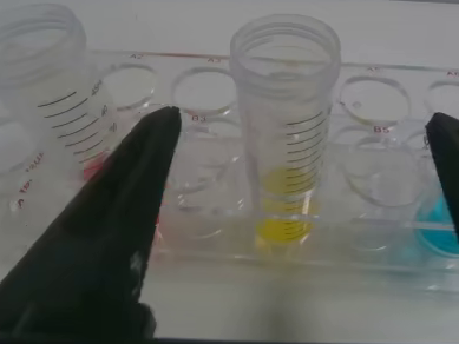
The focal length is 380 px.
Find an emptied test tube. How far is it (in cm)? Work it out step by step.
Position in the image: (25, 48)
Edge pixels: (13, 117), (86, 56)
Apparent size = √((86 - 13)² + (117 - 56)²) = 95 px
Actual size ≈ 2.8 cm
Distance from the camera = focal length · actual size / apparent size = 380 · 2.8 / 95 = 11.2 cm
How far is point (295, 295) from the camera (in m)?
0.181
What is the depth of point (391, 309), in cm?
17.7
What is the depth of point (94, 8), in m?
0.336
